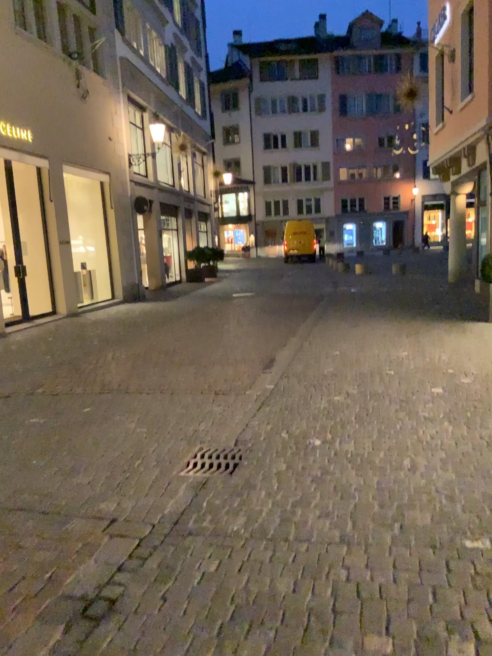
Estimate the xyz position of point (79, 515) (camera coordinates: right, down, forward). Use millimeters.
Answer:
(-888, 1042, 2912)

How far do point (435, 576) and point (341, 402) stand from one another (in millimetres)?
2481

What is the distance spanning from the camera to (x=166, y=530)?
8.87 feet

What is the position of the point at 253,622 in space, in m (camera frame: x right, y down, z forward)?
(0.03, 1.10, 1.98)

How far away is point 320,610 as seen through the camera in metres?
2.03

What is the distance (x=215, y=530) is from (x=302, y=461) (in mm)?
943

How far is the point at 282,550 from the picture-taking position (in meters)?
2.44

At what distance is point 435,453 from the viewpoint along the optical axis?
3.39 m

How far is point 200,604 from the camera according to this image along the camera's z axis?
2107 millimetres

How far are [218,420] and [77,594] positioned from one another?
2259mm

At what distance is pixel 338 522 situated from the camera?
264 cm

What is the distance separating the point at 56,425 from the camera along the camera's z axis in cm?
439

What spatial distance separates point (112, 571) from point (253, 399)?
2640mm

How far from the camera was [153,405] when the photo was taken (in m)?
4.88

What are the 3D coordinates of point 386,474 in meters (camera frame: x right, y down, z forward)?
(0.82, 0.89, 3.15)

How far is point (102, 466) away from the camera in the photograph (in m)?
3.55

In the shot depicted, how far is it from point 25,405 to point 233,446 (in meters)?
2.27
